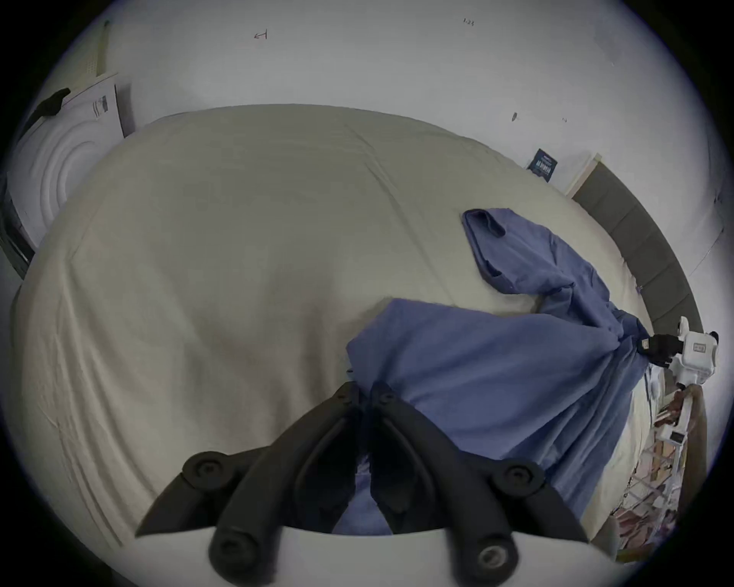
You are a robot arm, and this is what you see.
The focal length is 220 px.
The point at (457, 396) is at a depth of 12.3cm.
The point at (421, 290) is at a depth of 17.1cm.
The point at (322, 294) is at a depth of 15.0cm.
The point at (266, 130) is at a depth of 29.4cm.
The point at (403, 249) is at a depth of 19.1cm.
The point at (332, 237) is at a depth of 17.9cm.
